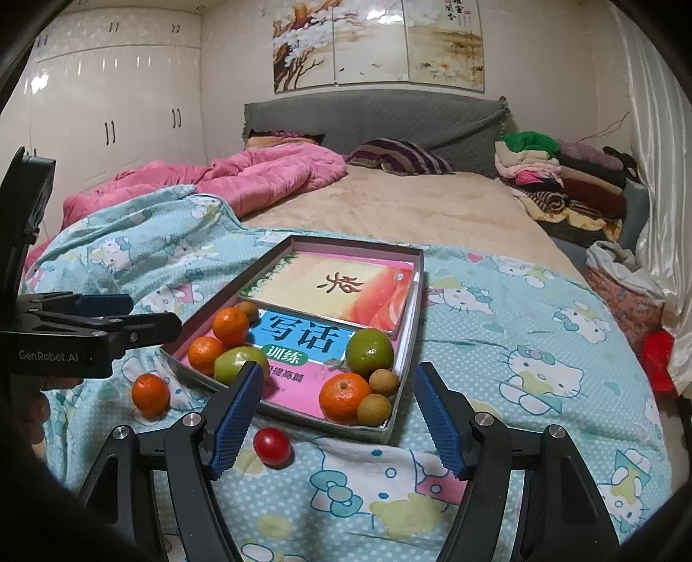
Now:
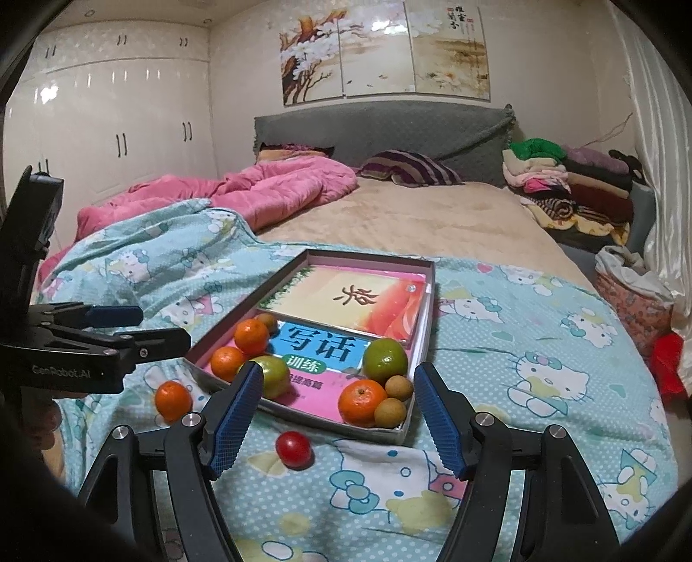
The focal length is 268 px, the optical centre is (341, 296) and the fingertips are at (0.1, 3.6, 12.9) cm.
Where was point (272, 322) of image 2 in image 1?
[253, 310]
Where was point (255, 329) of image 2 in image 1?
[234, 318]
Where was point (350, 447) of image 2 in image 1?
[331, 445]
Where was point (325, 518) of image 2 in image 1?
[305, 521]
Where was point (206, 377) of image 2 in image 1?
[183, 369]
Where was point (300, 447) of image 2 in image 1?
[279, 444]
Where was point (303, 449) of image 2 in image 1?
[282, 446]
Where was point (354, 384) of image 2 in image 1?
[336, 378]
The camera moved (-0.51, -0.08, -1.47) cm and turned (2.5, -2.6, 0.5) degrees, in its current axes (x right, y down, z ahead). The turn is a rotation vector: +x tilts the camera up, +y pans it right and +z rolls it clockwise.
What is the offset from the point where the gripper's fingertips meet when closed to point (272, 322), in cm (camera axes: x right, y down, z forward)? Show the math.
In image 1: (253, 310)
Lens distortion: small
Corrected for the turn = (253, 310) rotated by (-2.5, 2.6, -0.5) degrees = (266, 322)
Disparity in x = 266 - 272 = -6 px, too small to triangulate
Depth by eye ~ 31.3 cm
Right of the camera ~ -8.3 cm
Down from the camera ~ 3.1 cm
Offset = (right, down, depth) - fingertips = (-8.3, 3.1, 31.3) - (0.1, 3.6, 12.9) = (-8.4, -0.5, 18.4) cm
If I closed now, would that point be between the fingertips? no
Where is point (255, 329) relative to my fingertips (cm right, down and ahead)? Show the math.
In image 1: (234, 318)
Lens distortion: small
Corrected for the turn = (234, 318) rotated by (-2.5, 2.6, -0.5) degrees = (248, 330)
Disparity in x = 248 - 255 = -7 px, too small to triangulate
Depth by eye ~ 27.5 cm
Right of the camera ~ -9.2 cm
Down from the camera ~ 3.6 cm
Offset = (right, down, depth) - fingertips = (-9.2, 3.6, 27.5) - (0.1, 3.6, 12.9) = (-9.3, 0.0, 14.6) cm
If I closed now, would that point be between the fingertips? no
